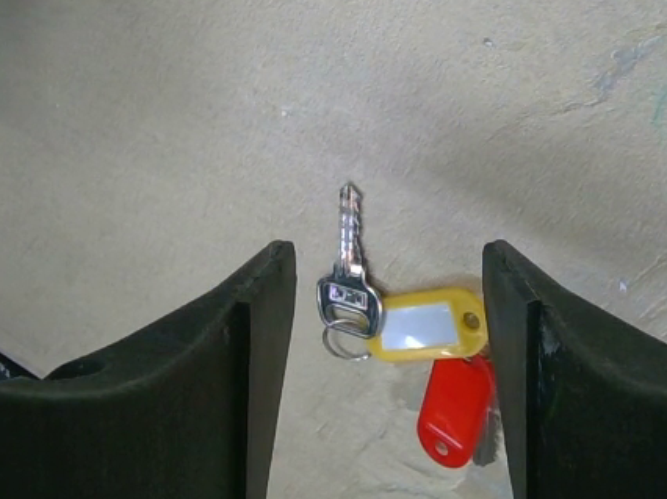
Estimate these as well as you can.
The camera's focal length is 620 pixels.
### With y growing downward, would a filter keeping objects whose y is greater than the y of the red clip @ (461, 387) keep the silver key @ (348, 304)?
no

### Nudge the red clip a little rightward in the picture: are the silver key @ (348, 304) and the red clip then further apart or closer together?
further apart

### In a horizontally flipped copy of this photo, is the red clip to the right or left of the silver key @ (348, 304)?
left

